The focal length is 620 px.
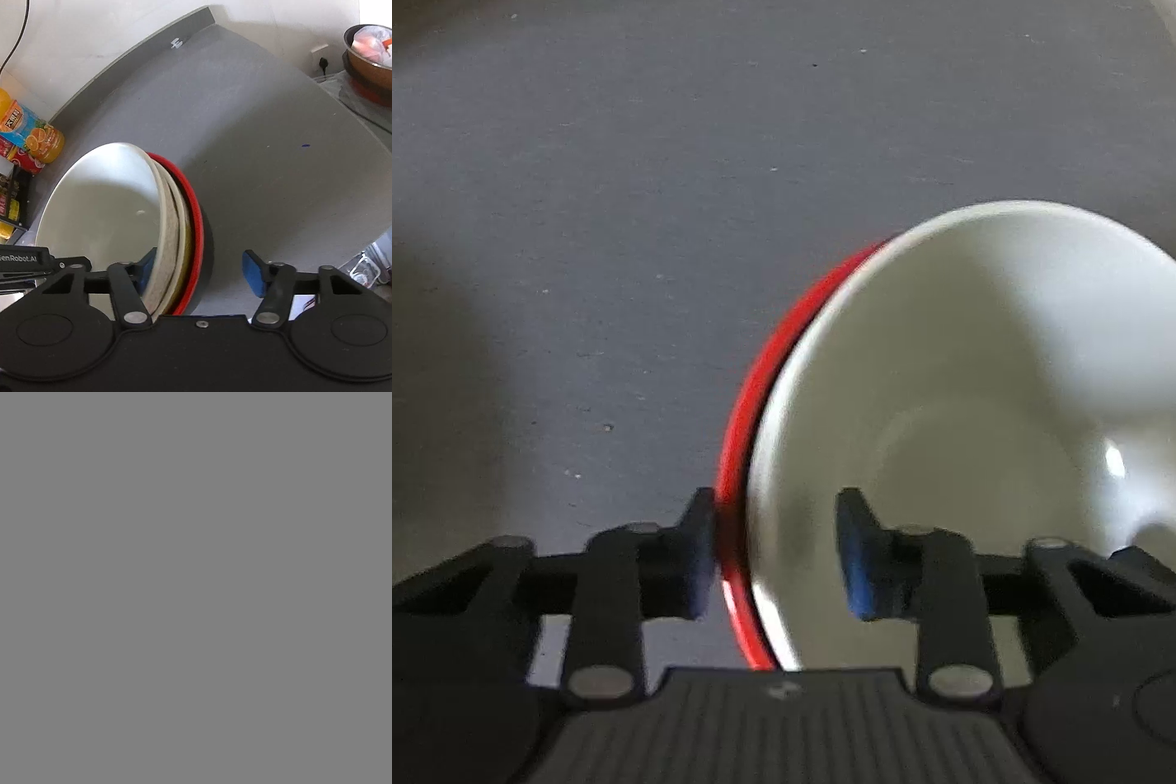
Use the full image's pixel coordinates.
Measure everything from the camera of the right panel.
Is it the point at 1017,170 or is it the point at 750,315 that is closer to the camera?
the point at 750,315

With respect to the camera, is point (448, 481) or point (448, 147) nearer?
point (448, 481)

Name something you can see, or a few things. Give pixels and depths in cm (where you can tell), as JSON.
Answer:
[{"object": "grey counter", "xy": [641, 120], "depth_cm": 24.7}, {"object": "white bowl", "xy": [1020, 409], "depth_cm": 19.3}, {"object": "red bowl", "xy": [744, 434]}]

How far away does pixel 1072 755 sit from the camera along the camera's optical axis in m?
0.048

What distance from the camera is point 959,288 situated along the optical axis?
160 millimetres

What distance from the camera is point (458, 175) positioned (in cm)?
23.0

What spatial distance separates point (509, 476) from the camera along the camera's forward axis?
213 millimetres

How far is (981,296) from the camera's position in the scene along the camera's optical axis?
0.165 m

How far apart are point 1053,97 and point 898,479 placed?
0.244 m

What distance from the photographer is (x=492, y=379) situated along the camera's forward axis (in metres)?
0.219

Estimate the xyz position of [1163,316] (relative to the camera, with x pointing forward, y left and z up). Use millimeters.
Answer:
(157, -113, 21)

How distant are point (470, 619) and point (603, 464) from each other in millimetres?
153

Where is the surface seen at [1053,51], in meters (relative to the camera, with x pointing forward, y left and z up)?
(0.296, -0.160, 0.198)

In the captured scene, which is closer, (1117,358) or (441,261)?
(1117,358)

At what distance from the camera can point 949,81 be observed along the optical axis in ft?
0.910

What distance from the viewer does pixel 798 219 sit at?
9.80 inches

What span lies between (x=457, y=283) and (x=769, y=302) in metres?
0.129
